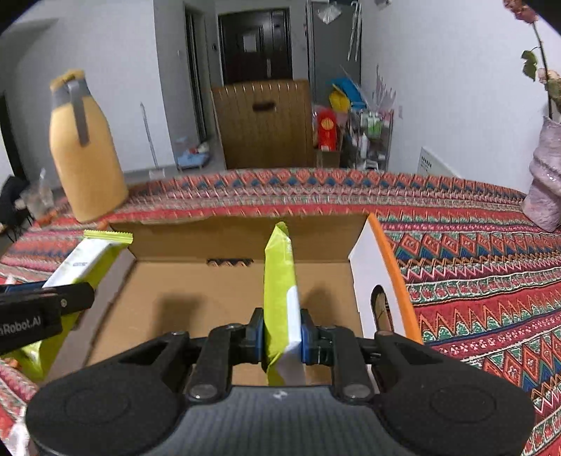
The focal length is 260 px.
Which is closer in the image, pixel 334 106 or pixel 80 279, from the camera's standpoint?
pixel 80 279

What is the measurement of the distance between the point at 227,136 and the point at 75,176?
66.4 cm

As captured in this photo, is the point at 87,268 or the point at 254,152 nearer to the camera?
the point at 87,268

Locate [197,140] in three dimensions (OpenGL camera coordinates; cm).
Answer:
(-109.9, 146.5, -305.2)

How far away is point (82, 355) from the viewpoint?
0.20 m

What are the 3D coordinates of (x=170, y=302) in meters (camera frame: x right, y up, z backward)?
(-0.125, -0.055, -0.270)

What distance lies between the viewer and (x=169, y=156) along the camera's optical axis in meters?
2.45

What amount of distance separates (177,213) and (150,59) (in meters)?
2.46

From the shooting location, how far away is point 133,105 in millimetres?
2030

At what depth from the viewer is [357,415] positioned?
0.155 ft

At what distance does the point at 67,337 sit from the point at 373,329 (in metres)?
0.30

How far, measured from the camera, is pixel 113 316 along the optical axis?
25.2cm

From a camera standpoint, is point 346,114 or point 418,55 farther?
point 346,114

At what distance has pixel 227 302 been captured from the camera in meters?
0.27

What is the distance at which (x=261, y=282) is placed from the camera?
28.8 cm

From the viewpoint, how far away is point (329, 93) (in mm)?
2359

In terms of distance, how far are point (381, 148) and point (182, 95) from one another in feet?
7.41
